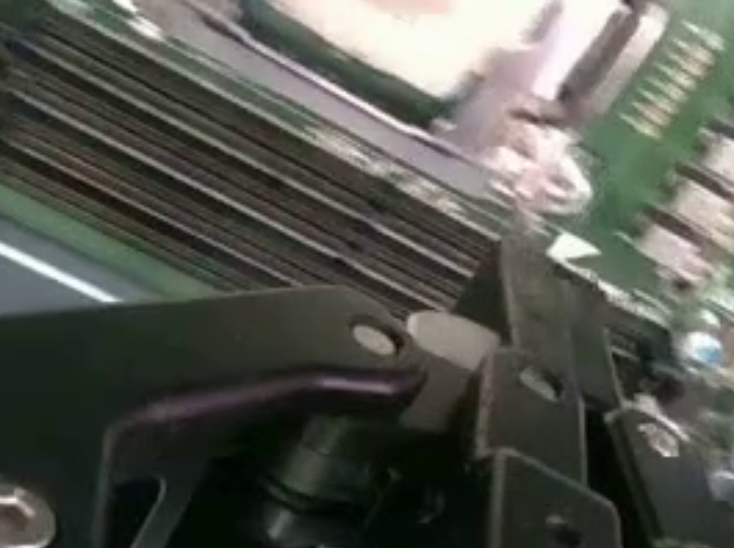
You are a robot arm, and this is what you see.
Would you say point (383, 203) sits under 31 centimeters away from the camera? Write 1 for yes and 0 for no.
1
Would you say point (704, 535) sits under 20 centimeters away from the camera? Write 1 for yes and 0 for no.
1
Would you say point (192, 546) sits under 19 centimeters away from the camera? Write 1 for yes and 0 for no.
1
Would you say point (294, 336) sits under 15 centimeters away from the camera? Write 1 for yes and 0 for no.
1
